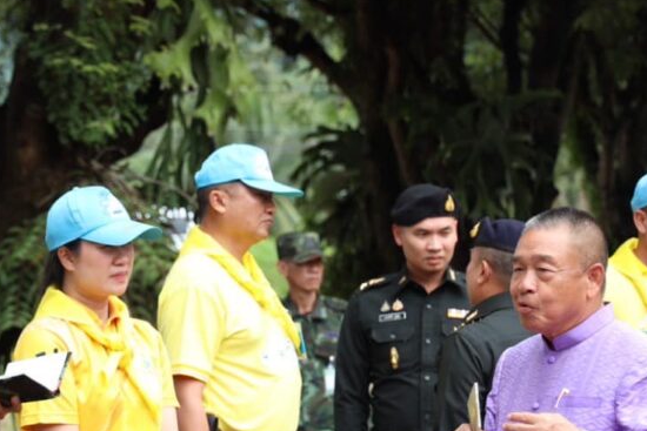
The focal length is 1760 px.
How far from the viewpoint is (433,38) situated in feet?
54.3

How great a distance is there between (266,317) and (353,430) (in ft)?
4.04

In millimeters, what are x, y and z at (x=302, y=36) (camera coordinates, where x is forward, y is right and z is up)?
(17897, -210, 1814)

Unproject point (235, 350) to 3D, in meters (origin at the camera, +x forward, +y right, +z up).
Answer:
(5.90, -0.29, -0.45)

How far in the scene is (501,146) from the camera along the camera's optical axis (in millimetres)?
15640

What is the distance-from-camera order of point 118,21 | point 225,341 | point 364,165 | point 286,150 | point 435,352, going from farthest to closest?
point 286,150 → point 364,165 → point 118,21 → point 435,352 → point 225,341

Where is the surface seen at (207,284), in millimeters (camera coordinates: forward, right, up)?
(5849, -386, -231)

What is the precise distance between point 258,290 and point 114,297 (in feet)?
2.43

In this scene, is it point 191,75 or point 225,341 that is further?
point 191,75

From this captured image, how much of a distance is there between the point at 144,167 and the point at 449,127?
4441 mm

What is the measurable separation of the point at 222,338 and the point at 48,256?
757 mm

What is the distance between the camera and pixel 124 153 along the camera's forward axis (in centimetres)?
1117

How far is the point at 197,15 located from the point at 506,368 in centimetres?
647

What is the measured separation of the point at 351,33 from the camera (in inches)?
704

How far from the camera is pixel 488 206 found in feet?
50.5

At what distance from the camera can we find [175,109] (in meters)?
11.2

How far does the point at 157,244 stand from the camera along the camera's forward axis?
10816 mm

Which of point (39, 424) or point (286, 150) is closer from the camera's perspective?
point (39, 424)

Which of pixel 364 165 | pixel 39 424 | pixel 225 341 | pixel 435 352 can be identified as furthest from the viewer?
pixel 364 165

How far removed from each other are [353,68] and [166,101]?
257 inches

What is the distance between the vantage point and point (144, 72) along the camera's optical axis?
35.1 ft

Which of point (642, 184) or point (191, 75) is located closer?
point (642, 184)

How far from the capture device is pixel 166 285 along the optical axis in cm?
597
